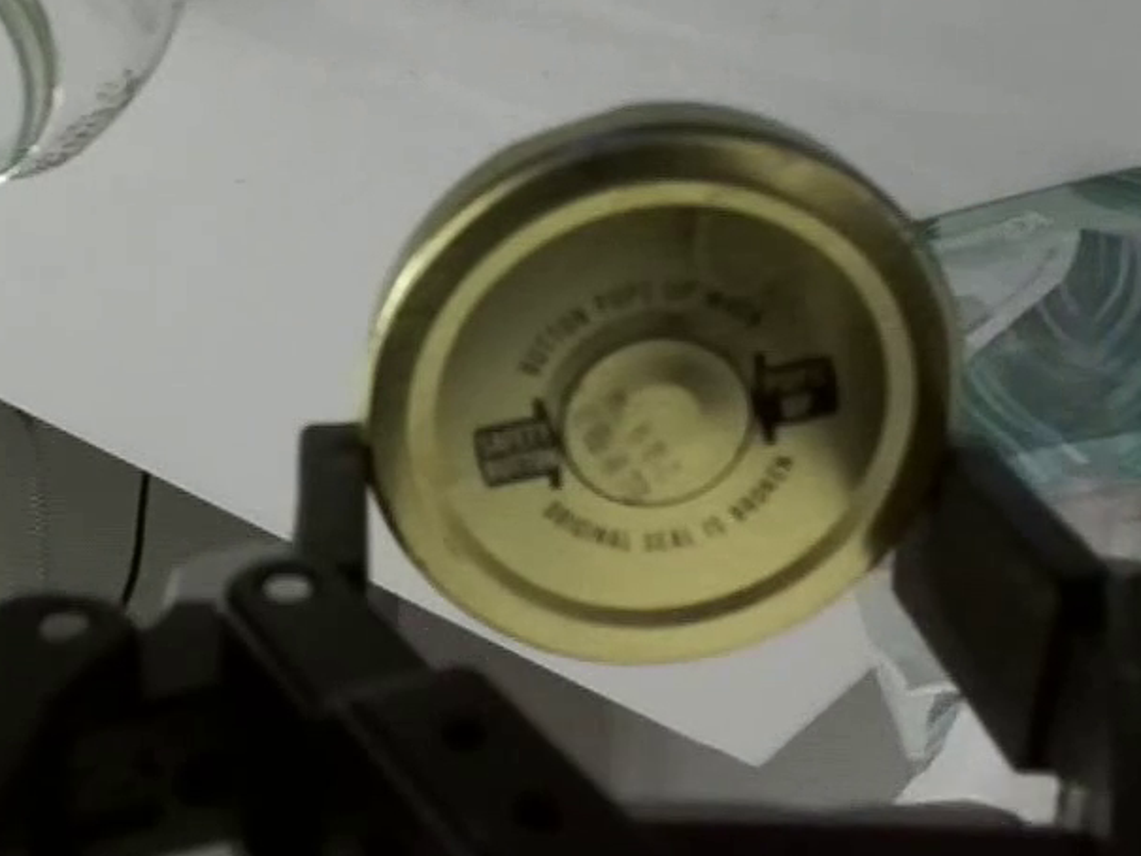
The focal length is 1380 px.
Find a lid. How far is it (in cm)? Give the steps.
Pixel: (662, 338)
Edges: (371, 358), (948, 409)
Size in pixels = sqrt((948 - 371)^2 + (409 - 358)^2) = 579 px
Actual size ≈ 6.3 cm
Distance from the camera = focal length * actual size / size in pixels = 1380 * 6.3 / 579 = 15.0 cm
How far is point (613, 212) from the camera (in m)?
0.143
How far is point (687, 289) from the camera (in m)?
0.146
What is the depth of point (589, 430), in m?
0.152
